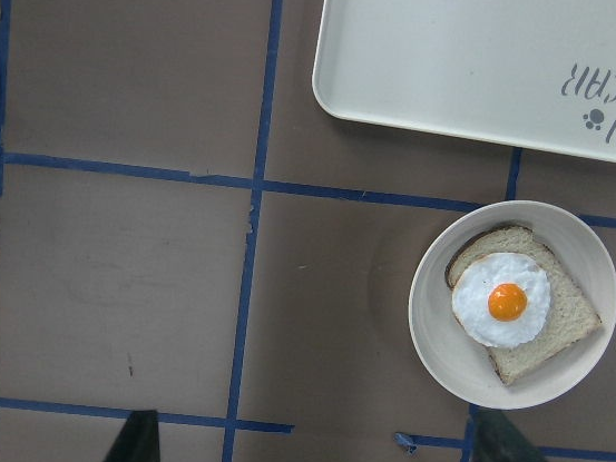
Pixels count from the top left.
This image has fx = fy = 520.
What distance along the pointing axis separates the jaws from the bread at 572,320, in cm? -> 32.2 centimetres
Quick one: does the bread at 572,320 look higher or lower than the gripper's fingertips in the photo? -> higher
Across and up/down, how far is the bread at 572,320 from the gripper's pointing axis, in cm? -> right by 27.2 centimetres, down by 5.5 centimetres
